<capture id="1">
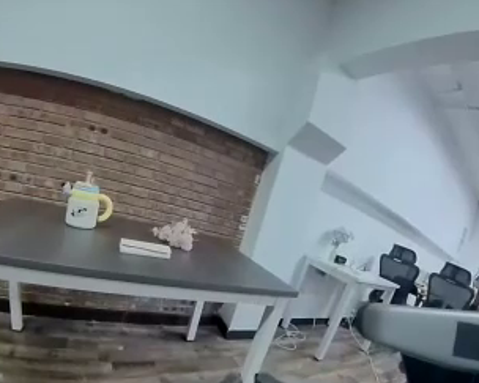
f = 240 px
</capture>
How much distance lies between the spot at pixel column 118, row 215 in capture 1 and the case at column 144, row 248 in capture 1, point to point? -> 0.76 meters
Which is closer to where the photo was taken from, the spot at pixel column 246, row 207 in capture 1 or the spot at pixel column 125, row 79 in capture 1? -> the spot at pixel column 125, row 79 in capture 1
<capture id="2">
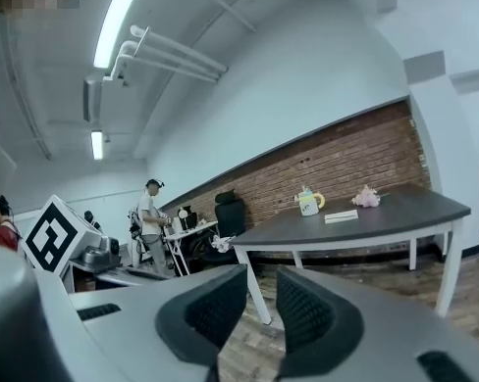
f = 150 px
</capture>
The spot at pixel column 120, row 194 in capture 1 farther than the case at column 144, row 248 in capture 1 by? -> 0.64 meters
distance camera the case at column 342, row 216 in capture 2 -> 0.60 meters
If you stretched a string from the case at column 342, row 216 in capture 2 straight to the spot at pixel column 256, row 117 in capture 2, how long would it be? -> 1.38 meters
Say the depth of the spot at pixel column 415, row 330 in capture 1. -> 0.09 meters
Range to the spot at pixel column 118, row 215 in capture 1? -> 1.34 meters
